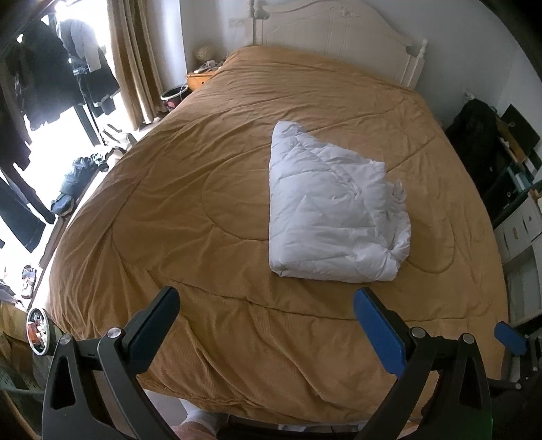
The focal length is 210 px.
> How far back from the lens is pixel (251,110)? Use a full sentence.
The distance from the camera to pixel (251,110) is 695 mm.
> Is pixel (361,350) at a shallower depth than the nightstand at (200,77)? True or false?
True
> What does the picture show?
A gripper's view of a bedroom, with a pale puffy item lying on a brown-covered bed, a white headboard, and clothes hanging at the left.
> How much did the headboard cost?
Can't tell from the photo.
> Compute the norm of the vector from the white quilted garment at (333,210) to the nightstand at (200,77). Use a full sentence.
A straight line from the white quilted garment at (333,210) to the nightstand at (200,77) would be 1618 mm long.
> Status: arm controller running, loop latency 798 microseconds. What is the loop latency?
The loop latency is 798 microseconds.
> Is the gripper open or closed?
It's open.
